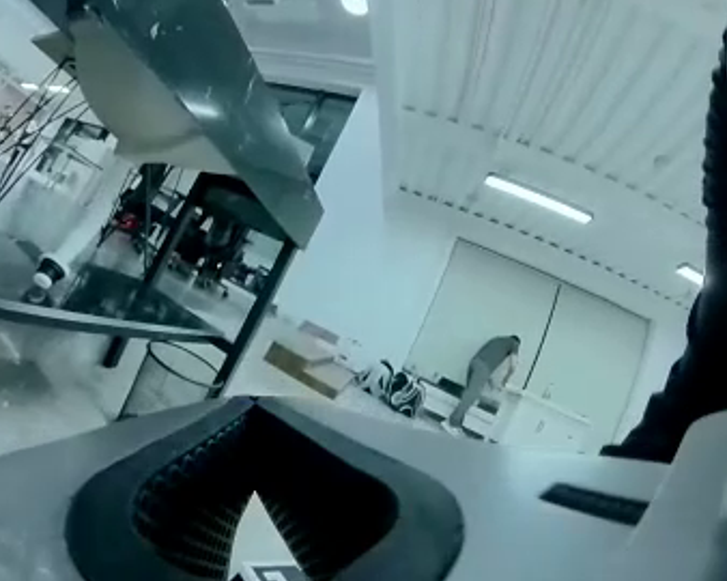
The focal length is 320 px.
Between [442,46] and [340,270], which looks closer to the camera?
[442,46]

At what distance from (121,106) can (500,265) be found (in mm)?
5242

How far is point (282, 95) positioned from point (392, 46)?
4.388 meters

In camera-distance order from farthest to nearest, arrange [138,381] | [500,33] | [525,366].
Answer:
1. [525,366]
2. [500,33]
3. [138,381]

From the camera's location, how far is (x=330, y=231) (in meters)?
5.009

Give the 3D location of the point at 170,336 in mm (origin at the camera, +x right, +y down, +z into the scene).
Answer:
(-442, 124, 675)

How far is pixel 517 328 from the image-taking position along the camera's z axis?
4.882 m

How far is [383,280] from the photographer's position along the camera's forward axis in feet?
16.162

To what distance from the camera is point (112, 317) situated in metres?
0.488

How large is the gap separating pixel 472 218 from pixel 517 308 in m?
1.470

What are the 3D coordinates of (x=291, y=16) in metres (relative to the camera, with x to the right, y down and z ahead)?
(-0.918, -4.795, 4.440)

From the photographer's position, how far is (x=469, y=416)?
448.8cm

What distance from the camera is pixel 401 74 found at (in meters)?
2.663

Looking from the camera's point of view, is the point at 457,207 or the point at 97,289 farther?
the point at 457,207

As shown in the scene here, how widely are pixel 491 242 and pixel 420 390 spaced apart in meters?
2.479

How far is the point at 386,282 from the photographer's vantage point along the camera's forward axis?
492.0 cm

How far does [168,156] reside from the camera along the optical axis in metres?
0.510

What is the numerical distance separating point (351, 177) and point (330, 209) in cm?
65.4

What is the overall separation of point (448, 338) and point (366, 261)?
1612 millimetres

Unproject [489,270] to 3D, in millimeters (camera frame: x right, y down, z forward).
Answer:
(1876, -271, 5019)

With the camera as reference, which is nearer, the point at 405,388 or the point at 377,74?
the point at 377,74

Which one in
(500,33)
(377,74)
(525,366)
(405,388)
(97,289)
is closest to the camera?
(97,289)

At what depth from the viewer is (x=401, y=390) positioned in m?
3.907
